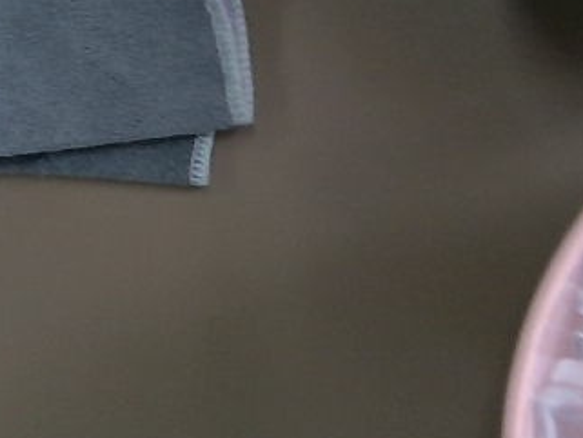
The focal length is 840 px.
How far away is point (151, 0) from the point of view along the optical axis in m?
0.30

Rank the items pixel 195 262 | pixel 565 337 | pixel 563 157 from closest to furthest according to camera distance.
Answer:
1. pixel 565 337
2. pixel 563 157
3. pixel 195 262

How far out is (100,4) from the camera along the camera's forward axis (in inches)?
12.06

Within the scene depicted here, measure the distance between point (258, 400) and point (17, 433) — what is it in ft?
0.35

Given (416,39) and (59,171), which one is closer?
(416,39)

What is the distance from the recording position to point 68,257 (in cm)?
33.1

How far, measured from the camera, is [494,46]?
26.8 centimetres

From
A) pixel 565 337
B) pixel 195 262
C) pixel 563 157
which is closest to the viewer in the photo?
pixel 565 337

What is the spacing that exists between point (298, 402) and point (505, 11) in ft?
0.50

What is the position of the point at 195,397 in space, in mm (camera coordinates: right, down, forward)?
(-36, 66, 320)

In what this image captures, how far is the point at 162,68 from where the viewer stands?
301 millimetres

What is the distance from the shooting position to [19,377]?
1.132 feet

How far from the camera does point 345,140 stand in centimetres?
28.8

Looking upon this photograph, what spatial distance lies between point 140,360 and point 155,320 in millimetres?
17

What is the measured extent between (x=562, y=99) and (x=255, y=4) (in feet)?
0.36

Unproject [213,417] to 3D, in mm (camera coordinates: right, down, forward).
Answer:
(-29, 73, 318)

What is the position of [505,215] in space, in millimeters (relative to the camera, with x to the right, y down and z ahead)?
(70, -1, 274)

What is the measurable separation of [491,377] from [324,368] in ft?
0.19

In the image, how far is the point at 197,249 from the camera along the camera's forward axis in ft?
1.02

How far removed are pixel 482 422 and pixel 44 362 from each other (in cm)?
17.0

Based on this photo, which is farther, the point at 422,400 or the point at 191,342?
the point at 191,342

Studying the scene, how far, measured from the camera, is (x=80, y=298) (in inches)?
13.04

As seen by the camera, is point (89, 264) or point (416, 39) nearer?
point (416, 39)
